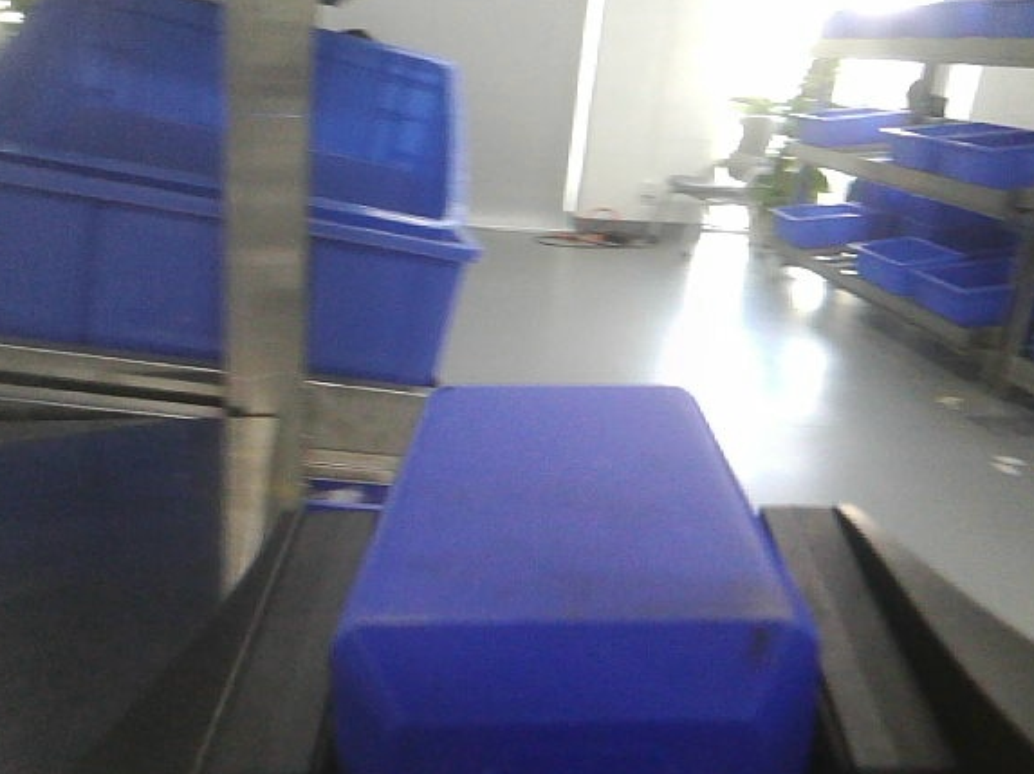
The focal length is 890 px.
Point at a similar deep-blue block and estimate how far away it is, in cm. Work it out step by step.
Position in the image: (569, 592)
Edges: (352, 587), (793, 587)
Span in the image = 793 - 352 = 441 px
Physical span ≈ 3.9 cm
Distance from the camera = focal length × physical span / span in the image = 890 × 3.9 / 441 = 7.9 cm
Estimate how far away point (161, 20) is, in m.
0.988
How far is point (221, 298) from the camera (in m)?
0.826
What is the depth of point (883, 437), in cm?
267.0
